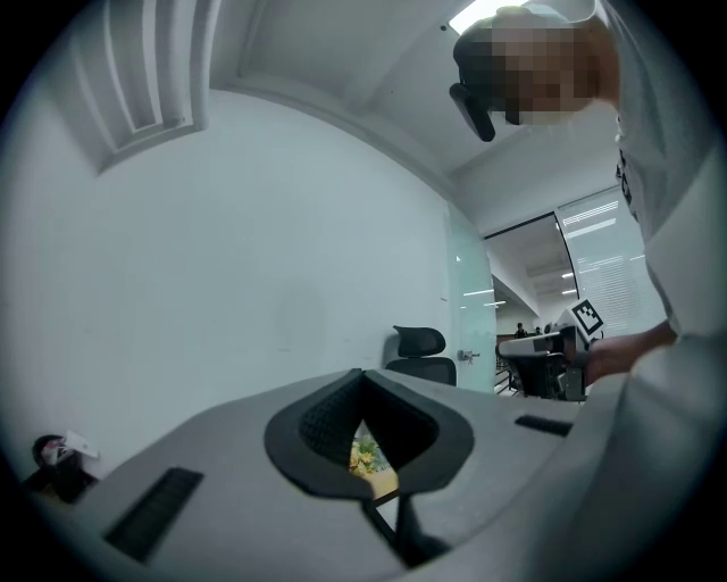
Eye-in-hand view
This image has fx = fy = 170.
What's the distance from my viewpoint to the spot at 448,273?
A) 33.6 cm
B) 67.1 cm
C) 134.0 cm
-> C) 134.0 cm
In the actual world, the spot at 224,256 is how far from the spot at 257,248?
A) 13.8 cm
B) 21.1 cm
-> A) 13.8 cm
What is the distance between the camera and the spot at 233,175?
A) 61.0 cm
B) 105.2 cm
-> A) 61.0 cm
